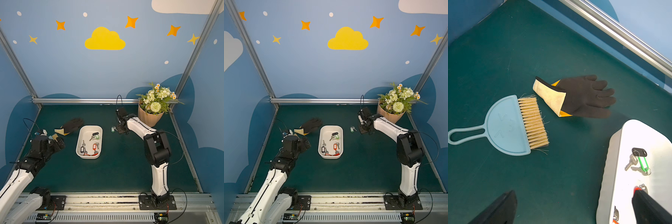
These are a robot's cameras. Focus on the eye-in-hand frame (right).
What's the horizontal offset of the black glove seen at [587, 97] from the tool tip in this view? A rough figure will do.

right by 32 mm

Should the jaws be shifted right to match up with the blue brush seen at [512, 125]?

no

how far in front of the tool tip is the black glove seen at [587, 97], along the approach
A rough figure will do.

238 mm

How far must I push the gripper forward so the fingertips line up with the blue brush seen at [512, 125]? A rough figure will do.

144 mm

